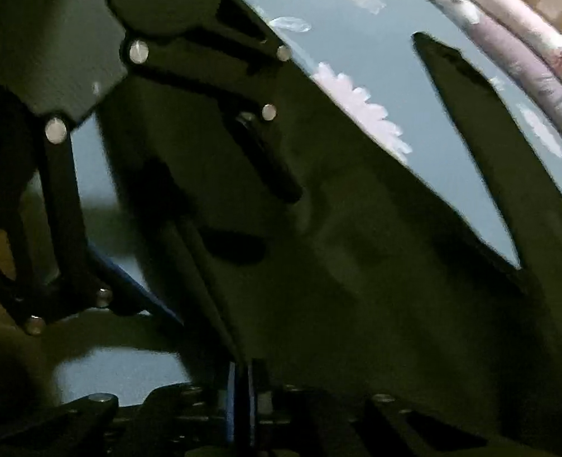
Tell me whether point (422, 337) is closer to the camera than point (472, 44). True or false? True
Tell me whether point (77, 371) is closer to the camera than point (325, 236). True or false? True
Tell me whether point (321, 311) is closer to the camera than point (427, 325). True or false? True
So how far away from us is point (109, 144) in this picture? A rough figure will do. Point (109, 144) appears at a camera distance of 22 centimeters.
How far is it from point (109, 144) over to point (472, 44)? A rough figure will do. Straight-line distance, point (109, 144) to point (472, 44): 103 centimeters.
